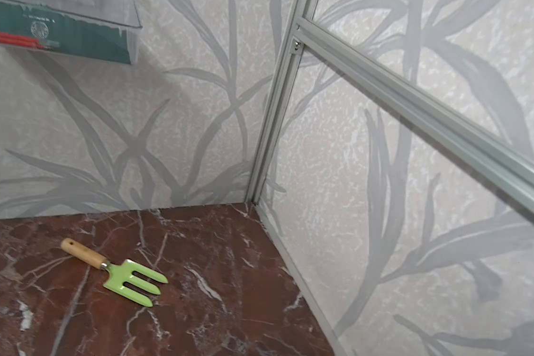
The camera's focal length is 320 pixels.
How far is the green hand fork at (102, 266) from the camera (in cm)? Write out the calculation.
Actual span: about 18.9 cm
Edges: (60, 246), (159, 293)
Apparent span = sqrt((159 - 60)^2 + (293 - 246)^2) = 110 px
Depth = focal length * actual span / apparent span = 320 * 18.9 / 110 = 55.0 cm
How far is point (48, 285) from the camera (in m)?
0.526
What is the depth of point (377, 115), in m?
0.493
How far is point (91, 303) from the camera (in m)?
0.523
